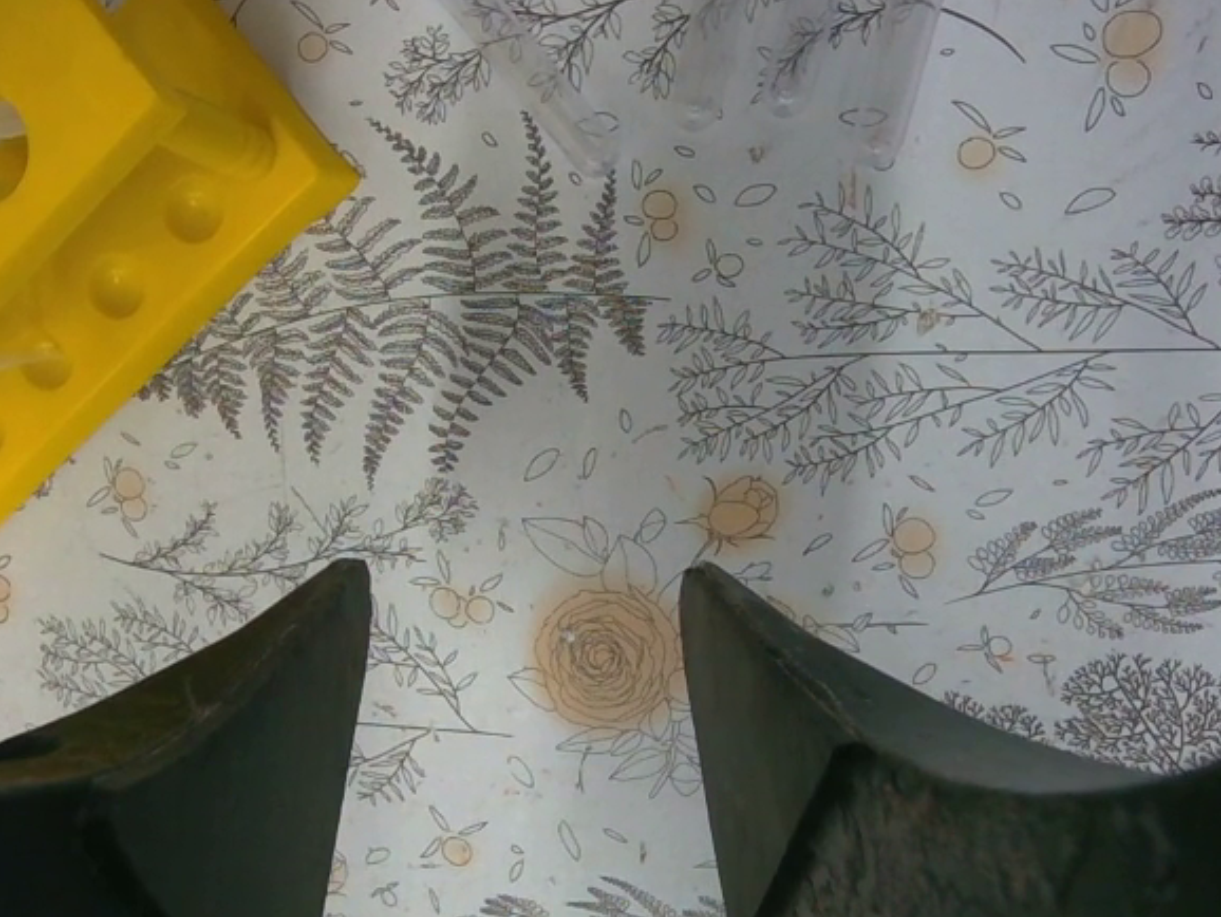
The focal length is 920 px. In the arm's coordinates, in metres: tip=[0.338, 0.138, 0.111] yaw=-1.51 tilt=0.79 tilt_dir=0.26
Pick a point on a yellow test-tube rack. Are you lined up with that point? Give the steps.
Yellow test-tube rack: pixel (55, 233)
Going straight down, the gripper lands at: (603, 497)
Error right in the picture ≈ -0.098 m
Error up in the picture ≈ 0.062 m
Picture right, in the arm's axes = (cos(yaw), sin(yaw)) = (cos(-1.51), sin(-1.51)) = (0.061, -0.998)
Picture up, in the arm's axes = (-sin(yaw), cos(yaw)) = (0.998, 0.061)
Move = error right · picture right + error up · picture up = -0.098 · (0.061, -0.998) + 0.062 · (0.998, 0.061) = (0.056, 0.102) m
New position = tip + move = (0.338, 0.138) + (0.056, 0.102) = (0.394, 0.240) m
Length of the move = √(0.056² + 0.102²) = 0.116 m
Lined up (within 0.02 m)? 0.116 ≥ 0.02, so no
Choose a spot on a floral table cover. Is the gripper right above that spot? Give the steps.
Floral table cover: pixel (989, 387)
Going straight down, the gripper lands at: (603, 497)
Error right in the picture ≈ 0.098 m
Error up in the picture ≈ 0.030 m
Picture right, in the arm's axes = (cos(yaw), sin(yaw)) = (cos(-1.51), sin(-1.51)) = (0.061, -0.998)
Picture up, in the arm's axes = (-sin(yaw), cos(yaw)) = (0.998, 0.061)
Move = error right · picture right + error up · picture up = 0.098 · (0.061, -0.998) + 0.030 · (0.998, 0.061) = (0.036, -0.096) m
New position = tip + move = (0.338, 0.138) + (0.036, -0.096) = (0.374, 0.042) m
Length of the move = √(0.036² + (-0.096)²) = 0.103 m
Lined up (within 0.02 m)? 0.103 ≥ 0.02, so no
